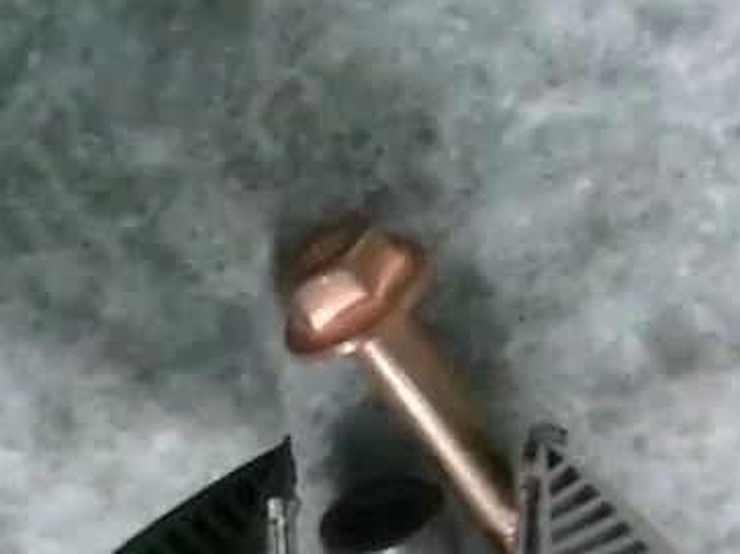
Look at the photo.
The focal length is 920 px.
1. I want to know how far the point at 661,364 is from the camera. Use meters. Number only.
0.130
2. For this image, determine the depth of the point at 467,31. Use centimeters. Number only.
11.5
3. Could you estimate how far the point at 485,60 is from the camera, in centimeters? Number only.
11.6
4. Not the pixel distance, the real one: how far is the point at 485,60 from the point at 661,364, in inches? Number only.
1.9
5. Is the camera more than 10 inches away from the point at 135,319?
no
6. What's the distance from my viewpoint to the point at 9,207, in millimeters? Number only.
110
